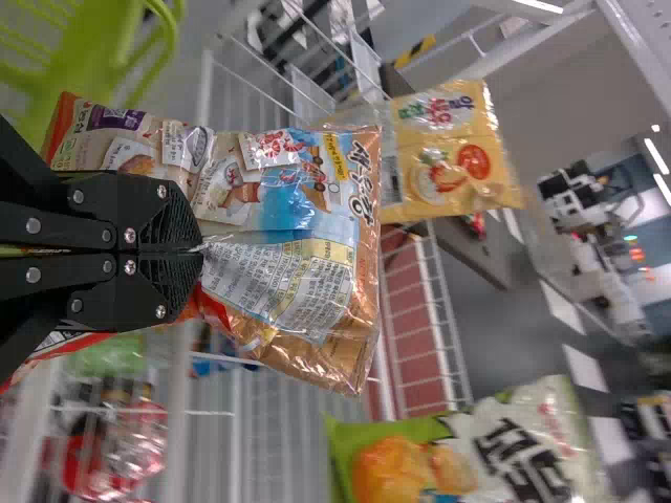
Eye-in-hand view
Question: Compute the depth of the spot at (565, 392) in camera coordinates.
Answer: 35.9cm

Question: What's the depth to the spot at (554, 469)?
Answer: 31.3cm

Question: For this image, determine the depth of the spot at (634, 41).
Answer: 39.9cm

